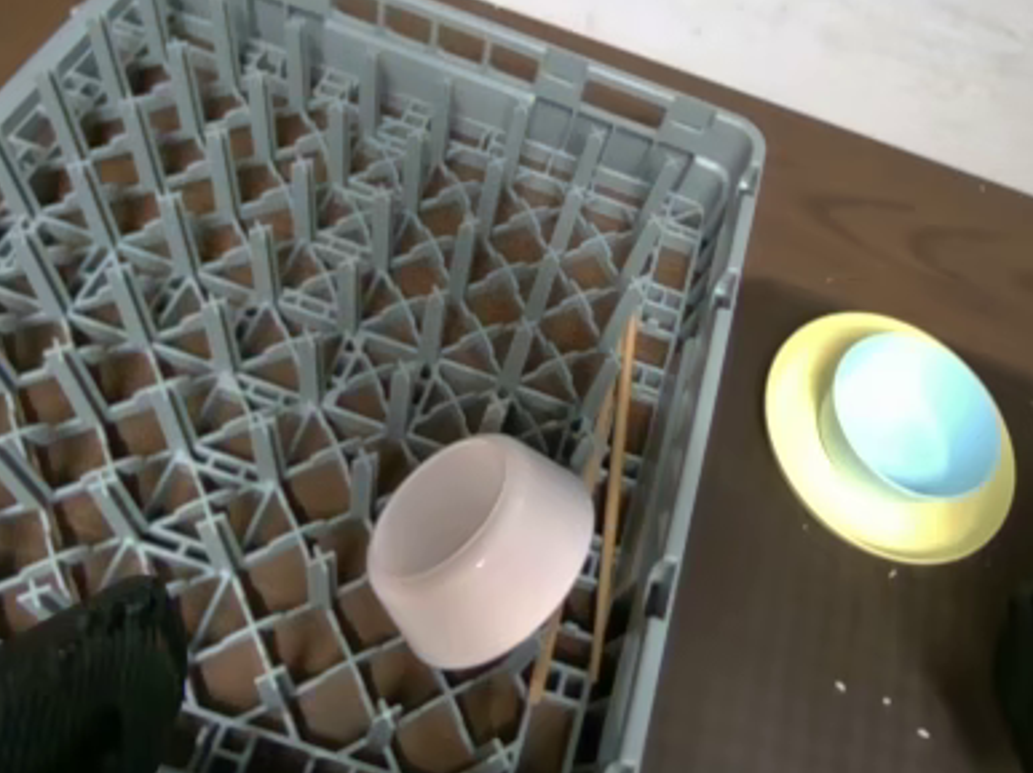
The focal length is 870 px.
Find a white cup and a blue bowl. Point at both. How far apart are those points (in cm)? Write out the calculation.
White cup: at (480, 544), depth ≈ 39.4 cm
Blue bowl: at (908, 410), depth ≈ 61.2 cm
Difference in the image plane ≈ 28.0 cm
Depth difference = 61.2 − 39.4 = 21.8 cm
Distance = √(difference in the image plane² + depth difference²) = √(28.0² + 21.8²) = 35.5 cm
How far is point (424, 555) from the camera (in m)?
0.410
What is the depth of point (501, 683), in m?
0.471
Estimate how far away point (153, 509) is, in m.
0.479
